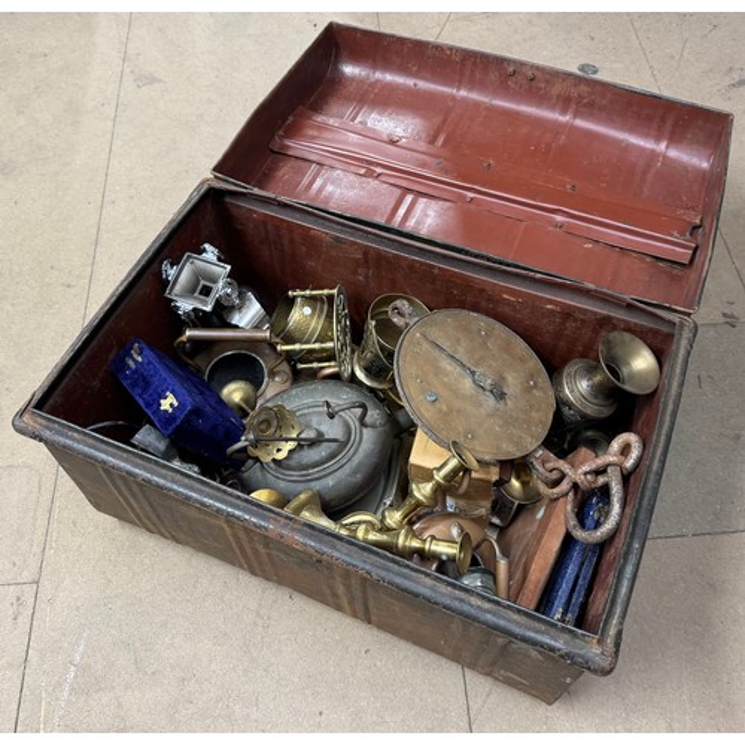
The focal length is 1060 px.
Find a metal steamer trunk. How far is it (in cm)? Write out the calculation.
Location: (437, 239)
Edges: (169, 537), (657, 96)
Apparent size = sqrt((657 - 169)^2 + (537 - 96)^2) = 658 px
True size ≈ 77.0 cm
Distance = focal length * true size / apparent size = 1060 * 77.0 / 658 = 124.0 cm
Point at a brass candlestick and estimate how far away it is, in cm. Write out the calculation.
Location: (385, 537)
Edges: (286, 505), (470, 559)
Apparent size = sqrt((470 - 286)^2 + (559 - 505)^2) = 192 px
True size ≈ 19.2 cm
Distance = focal length * true size / apparent size = 1060 * 19.2 / 192 = 106.0 cm
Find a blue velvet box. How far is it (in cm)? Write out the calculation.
Location: (179, 403)
Edges: (122, 350), (240, 462)
Apparent size = sqrt((240 - 122)^2 + (462 - 350)^2) = 163 px
True size ≈ 17.5 cm
Distance = focal length * true size / apparent size = 1060 * 17.5 / 163 = 113.8 cm
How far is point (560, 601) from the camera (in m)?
1.036
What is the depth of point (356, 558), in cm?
98.6
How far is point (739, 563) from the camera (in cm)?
126.9
